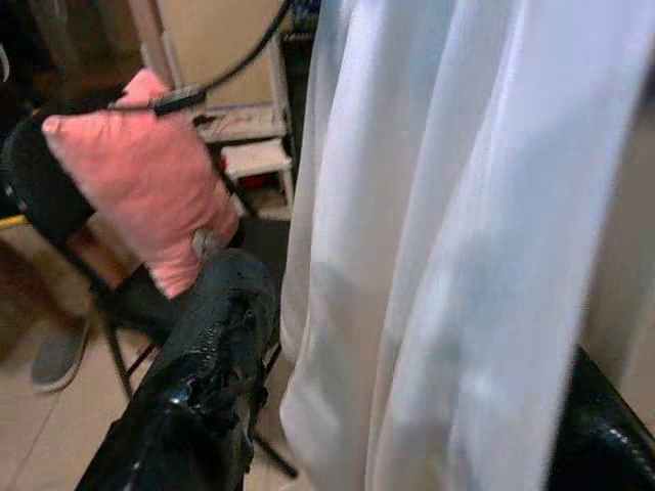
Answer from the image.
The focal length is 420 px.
Operator: How far from the camera would you say the spot at column 171, row 206 is? No need to be exact. Use a full sentence.
Robot: The camera is separated from the spot at column 171, row 206 by 777 mm.
Operator: Give the depth of the spot at column 59, row 401 relative to the camera. No need to be exact. Use a full sentence.
Robot: The distance between the camera and the spot at column 59, row 401 comes out to 1101 mm.
Operator: The spot at column 45, row 436 vs the spot at column 160, row 243: is the first one nearer the camera?
Robot: no
Operator: The spot at column 77, row 164 — depth? No need to be exact. Use a full sentence.
Robot: The estimated depth of the spot at column 77, row 164 from the camera is 688 mm.
Operator: For the log: distance between the spot at column 171, row 206 and the spot at column 59, row 401? No need to be exact. Use a full sentence.
Robot: Measured point to point, the spot at column 171, row 206 and the spot at column 59, row 401 are 728 mm apart.
